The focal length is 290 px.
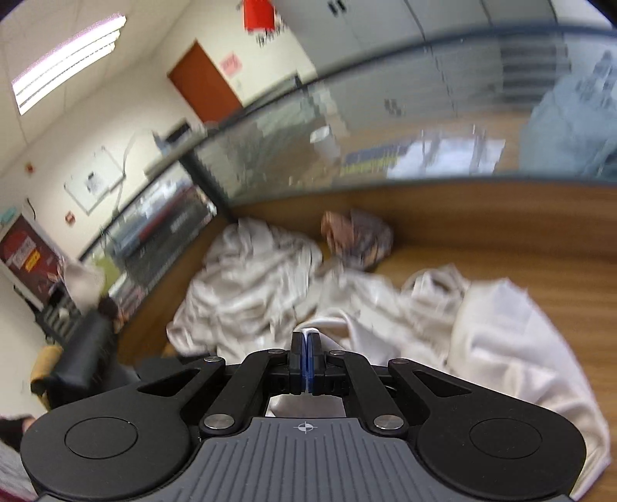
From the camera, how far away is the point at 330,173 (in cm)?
53.3

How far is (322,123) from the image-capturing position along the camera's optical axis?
17.44 inches

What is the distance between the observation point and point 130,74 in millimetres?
2691

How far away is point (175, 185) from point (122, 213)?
0.606 feet

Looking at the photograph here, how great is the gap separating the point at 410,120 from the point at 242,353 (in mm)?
498

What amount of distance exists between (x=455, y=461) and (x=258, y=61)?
3226 millimetres

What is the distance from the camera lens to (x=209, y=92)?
301.2cm

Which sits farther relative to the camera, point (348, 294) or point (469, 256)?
point (348, 294)

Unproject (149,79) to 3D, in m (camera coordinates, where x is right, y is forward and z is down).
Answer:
(-2.194, 2.887, -2.581)

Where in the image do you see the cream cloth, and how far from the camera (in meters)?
[501, 348], 0.276 meters

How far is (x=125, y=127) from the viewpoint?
2862 mm

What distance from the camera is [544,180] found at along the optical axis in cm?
28.4

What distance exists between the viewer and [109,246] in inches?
24.37

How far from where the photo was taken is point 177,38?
2.442 m

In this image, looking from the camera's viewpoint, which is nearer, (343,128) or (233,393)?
(233,393)

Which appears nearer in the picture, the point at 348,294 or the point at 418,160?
the point at 418,160

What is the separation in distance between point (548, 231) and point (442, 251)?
203 millimetres

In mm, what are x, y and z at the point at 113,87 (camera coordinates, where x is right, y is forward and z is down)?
(-2585, 2585, -2385)
